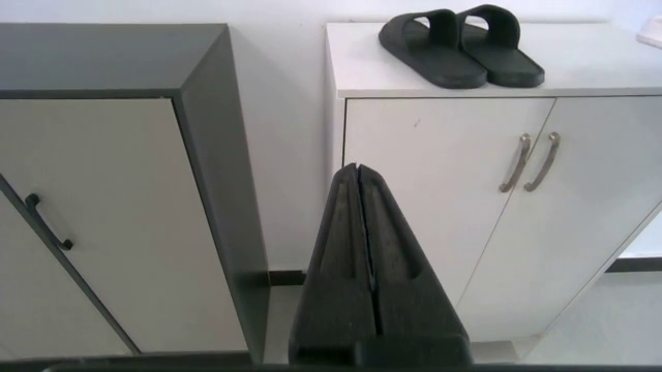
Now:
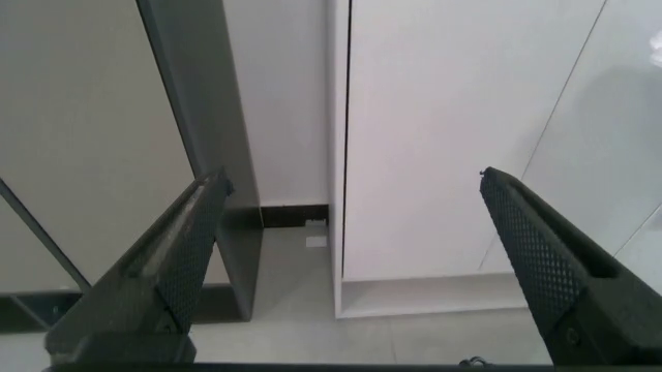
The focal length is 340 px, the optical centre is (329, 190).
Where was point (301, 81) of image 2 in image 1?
[303, 182]
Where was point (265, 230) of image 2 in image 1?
[272, 288]
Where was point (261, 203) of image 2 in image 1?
[269, 267]
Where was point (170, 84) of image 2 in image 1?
[214, 238]
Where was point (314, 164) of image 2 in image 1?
[314, 238]
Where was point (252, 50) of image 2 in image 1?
[265, 163]
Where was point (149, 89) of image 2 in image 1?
[200, 241]
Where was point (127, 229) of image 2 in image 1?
[173, 316]
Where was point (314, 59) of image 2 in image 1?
[314, 168]
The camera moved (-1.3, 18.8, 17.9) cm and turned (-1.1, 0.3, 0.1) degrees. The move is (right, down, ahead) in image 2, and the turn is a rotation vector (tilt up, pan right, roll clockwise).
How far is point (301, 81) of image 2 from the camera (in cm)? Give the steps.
Match in image 1: (303, 182)
Lens distortion: small
With the camera's turn undone = (303, 182) rotated by (1.1, -0.3, -0.1) degrees = (301, 176)
Shift in y = 176 − 81 = 95 px
Pixels from centre = 176 − 190 = -14 px
Depth = (focal length × move down − pixels from centre × move ahead) / shift = (340 × 18.8 − (-14) × 17.9) / 95 = (6392 − (-250.6)) / 95 = 6642.6 / 95 = 69.9 cm
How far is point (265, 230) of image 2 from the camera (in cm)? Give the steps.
Match in image 1: (272, 288)
Lens distortion: small
With the camera's turn undone = (272, 288) rotated by (1.1, -0.3, -0.1) degrees = (271, 281)
Shift in y = 281 − 230 = 51 px
Pixels from centre = 281 − 190 = 91 px
Depth = (focal length × move down − pixels from centre × move ahead) / shift = (340 × 18.8 − 91 × 17.9) / 51 = (6392 − 1628.9) / 51 = 4763.1 / 51 = 93.4 cm
